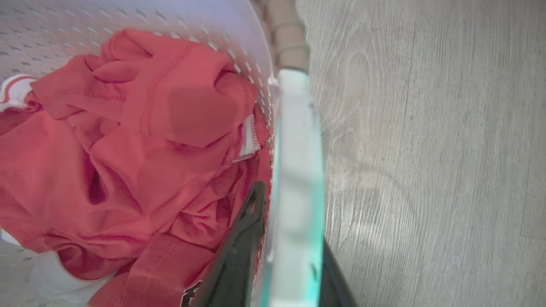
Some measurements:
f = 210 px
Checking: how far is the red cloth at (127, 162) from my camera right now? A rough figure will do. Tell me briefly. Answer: The red cloth at (127, 162) appears at a camera distance of 14cm.
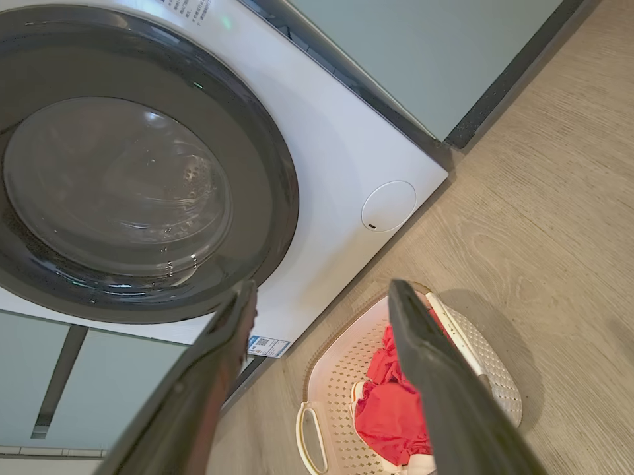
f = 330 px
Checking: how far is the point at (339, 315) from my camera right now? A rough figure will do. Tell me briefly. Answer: The point at (339, 315) appears at a camera distance of 77cm.
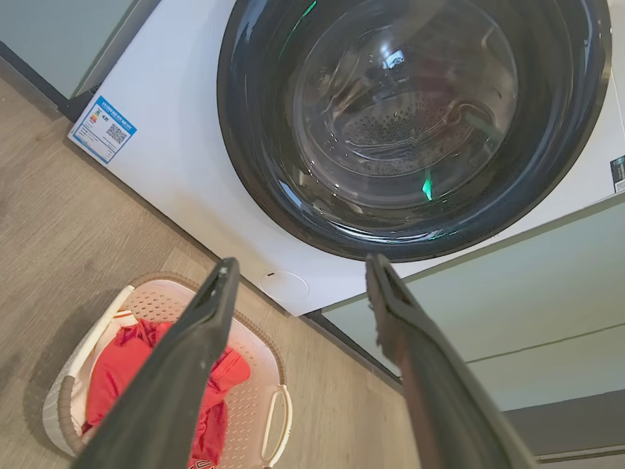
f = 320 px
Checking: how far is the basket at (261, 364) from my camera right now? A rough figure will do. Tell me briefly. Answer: The basket at (261, 364) appears at a camera distance of 53cm.
